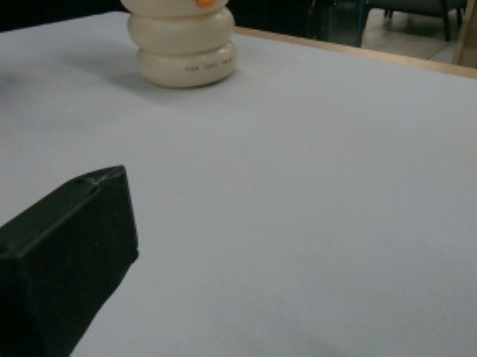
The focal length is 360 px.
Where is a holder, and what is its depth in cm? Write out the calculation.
Pixel: (185, 43)
Edge pixels: (130, 37), (231, 37)
Apparent size = 231 - 130 = 101 px
Real size ≈ 9.5 cm
Depth = focal length · real size / apparent size = 360 · 9.5 / 101 = 33.9 cm
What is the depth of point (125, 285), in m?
0.17
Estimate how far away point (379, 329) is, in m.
0.15
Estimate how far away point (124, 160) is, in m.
0.25
